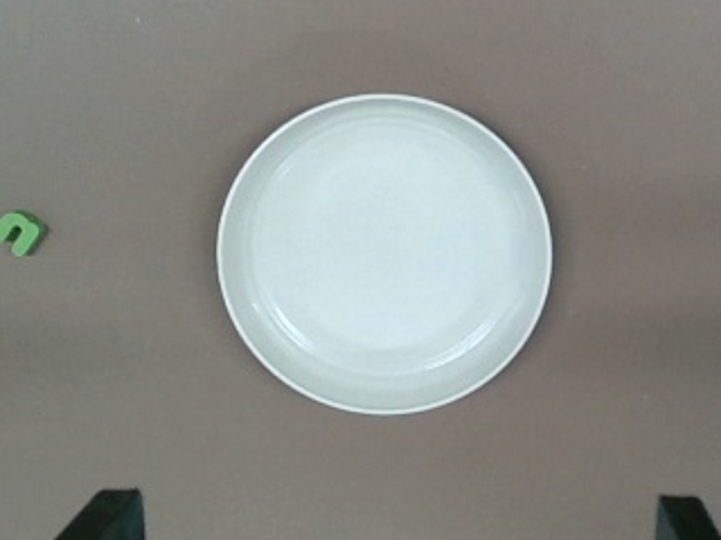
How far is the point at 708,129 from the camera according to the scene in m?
0.505

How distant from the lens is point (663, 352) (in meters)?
0.547

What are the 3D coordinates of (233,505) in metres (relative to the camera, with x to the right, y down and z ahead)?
(-0.082, 0.155, 0.605)

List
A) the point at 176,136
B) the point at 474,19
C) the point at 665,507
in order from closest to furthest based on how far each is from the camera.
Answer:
the point at 665,507 < the point at 474,19 < the point at 176,136

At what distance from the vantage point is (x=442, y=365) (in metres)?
0.553

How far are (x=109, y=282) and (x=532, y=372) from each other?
0.894 ft

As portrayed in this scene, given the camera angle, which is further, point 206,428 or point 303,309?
point 206,428

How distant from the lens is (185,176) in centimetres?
54.3

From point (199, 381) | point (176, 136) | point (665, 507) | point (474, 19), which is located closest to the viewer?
point (665, 507)

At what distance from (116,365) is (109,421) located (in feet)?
0.130

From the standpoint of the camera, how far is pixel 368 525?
60.1cm

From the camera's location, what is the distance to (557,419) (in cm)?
56.7

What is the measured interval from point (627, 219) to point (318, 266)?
0.193 meters

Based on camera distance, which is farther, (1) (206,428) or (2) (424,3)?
(1) (206,428)

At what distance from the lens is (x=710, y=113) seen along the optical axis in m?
0.502

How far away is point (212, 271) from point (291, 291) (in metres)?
0.051

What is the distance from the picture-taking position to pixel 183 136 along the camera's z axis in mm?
535

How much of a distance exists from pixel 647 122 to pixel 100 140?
0.330 meters

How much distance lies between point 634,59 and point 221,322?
30.3 cm

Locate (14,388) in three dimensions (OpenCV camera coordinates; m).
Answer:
(-0.219, 0.074, 0.593)

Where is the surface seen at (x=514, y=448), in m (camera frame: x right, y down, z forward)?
(0.102, 0.117, 0.575)

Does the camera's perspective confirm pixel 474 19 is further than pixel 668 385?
No

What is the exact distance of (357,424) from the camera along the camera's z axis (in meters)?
0.580
